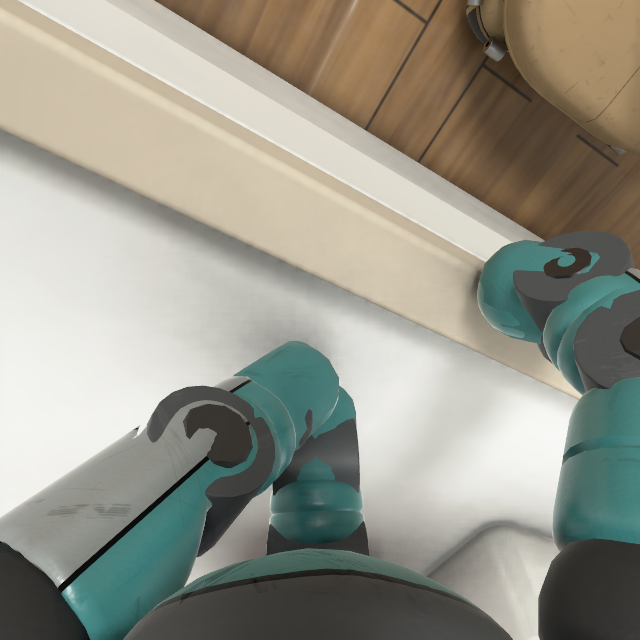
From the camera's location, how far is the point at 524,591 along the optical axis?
172 millimetres

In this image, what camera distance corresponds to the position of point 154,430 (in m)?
0.074

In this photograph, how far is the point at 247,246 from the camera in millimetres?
119

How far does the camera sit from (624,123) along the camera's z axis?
761 mm

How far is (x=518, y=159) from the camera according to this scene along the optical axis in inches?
41.03

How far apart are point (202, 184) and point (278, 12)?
3.070ft

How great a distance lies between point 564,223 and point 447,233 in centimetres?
117.9

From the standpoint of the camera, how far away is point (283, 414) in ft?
0.305

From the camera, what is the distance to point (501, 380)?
152 mm

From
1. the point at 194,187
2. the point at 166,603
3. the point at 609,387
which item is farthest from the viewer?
the point at 194,187

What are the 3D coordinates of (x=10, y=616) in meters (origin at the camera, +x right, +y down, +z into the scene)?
(-0.033, 0.031, 0.049)

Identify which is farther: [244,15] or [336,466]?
[244,15]

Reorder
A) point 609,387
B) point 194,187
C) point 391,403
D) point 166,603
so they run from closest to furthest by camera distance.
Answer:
point 166,603, point 609,387, point 194,187, point 391,403

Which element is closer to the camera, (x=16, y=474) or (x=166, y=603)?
(x=166, y=603)

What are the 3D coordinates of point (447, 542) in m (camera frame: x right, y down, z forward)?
(0.056, 0.098, 0.203)

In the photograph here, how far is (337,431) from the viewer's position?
0.115 meters

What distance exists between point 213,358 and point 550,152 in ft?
3.693

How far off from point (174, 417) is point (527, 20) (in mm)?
821

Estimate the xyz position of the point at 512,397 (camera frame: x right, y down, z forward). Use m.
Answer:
(0.065, 0.026, 0.157)

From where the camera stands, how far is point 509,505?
0.628ft

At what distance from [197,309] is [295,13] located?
92.4 centimetres

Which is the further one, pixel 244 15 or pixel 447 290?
pixel 244 15
